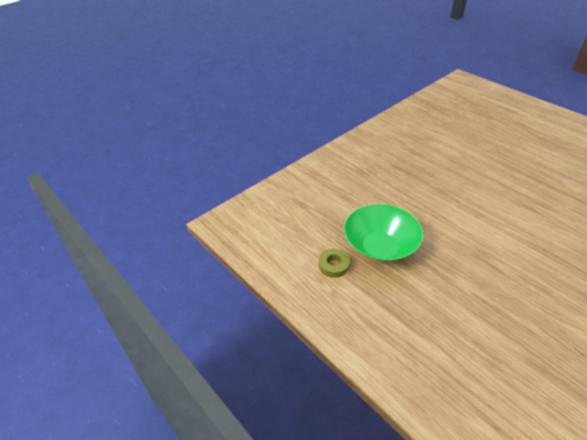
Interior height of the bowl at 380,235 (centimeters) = 4.7 centimeters
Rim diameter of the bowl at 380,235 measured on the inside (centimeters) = 16.5 centimeters
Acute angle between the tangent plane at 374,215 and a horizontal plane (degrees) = 47°
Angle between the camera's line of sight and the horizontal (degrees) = 44°
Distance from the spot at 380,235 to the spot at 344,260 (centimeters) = 12.6 centimeters
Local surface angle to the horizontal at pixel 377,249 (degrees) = 0°
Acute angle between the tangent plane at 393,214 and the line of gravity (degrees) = 40°
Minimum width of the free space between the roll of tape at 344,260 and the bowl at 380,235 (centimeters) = 2.1 centimeters
